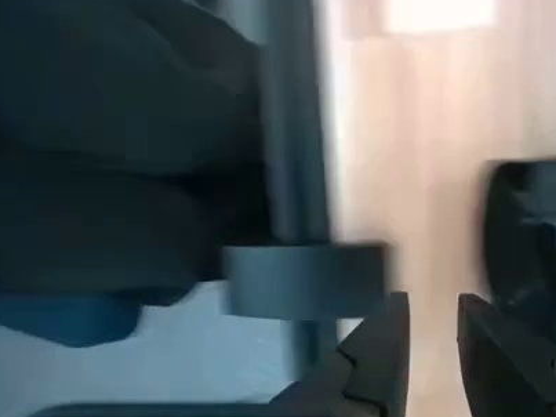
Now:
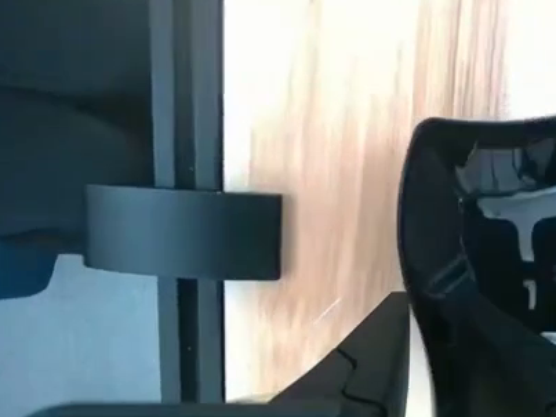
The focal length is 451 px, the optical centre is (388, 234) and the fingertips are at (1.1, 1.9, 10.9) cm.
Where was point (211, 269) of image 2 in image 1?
[329, 310]
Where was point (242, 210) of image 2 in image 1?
[351, 259]
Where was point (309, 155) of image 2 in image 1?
[404, 205]
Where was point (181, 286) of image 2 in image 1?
[303, 325]
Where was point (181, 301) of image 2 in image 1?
[303, 337]
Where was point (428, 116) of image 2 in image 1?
[502, 157]
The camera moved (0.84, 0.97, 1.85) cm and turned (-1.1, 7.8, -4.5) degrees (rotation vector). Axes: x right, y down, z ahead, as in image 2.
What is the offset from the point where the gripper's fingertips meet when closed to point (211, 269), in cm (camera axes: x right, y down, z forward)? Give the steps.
In image 1: (329, 310)
Lens distortion: small
Without the rotation = (329, 310) rotated by (1.1, -7.8, 4.5) degrees = (260, 296)
Shift in x = 260 - 211 = 49 px
Pixels from centre = 260 - 388 = -128 px
Depth = (focal length * move right - pixels from centre * move ahead) / shift = (451 * 0.84 - (-128) * 1.85) / 49 = (378.84 - (-236.8)) / 49 = 615.64 / 49 = 12.6 cm
Right of the camera = (x - centre x) * depth / focal length = (211 - 388) * 12.6 / 451 = -4.9 cm
Down from the camera = (y - centre y) * depth / focal length = (269 - 234) * 12.6 / 451 = 1.0 cm
From the fingertips = (right, down, depth) - fingertips = (-4.9, 1.0, 12.6) - (1.1, 1.9, 10.9) = (-6.0, -0.9, 1.7) cm
Would the fingertips close on that exact spot? no
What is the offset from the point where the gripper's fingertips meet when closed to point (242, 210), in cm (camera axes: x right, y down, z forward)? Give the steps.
In image 1: (351, 259)
Lens distortion: small
Without the rotation = (351, 259) rotated by (1.1, -7.8, 4.5) degrees = (287, 245)
Shift in x = 287 - 242 = 45 px
Pixels from centre = 287 - 388 = -101 px
Depth = (focal length * move right - pixels from centre * move ahead) / shift = (451 * 0.84 - (-101) * 1.85) / 45 = (378.84 - (-186.85)) / 45 = 565.69 / 45 = 12.6 cm
Right of the camera = (x - centre x) * depth / focal length = (242 - 388) * 12.6 / 451 = -4.1 cm
Down from the camera = (y - centre y) * depth / focal length = (210 - 234) * 12.6 / 451 = -0.7 cm
From the fingertips = (right, down, depth) - fingertips = (-4.1, -0.7, 12.6) - (1.1, 1.9, 10.9) = (-5.2, -2.6, 1.7) cm
Would the fingertips close on that exact spot? no
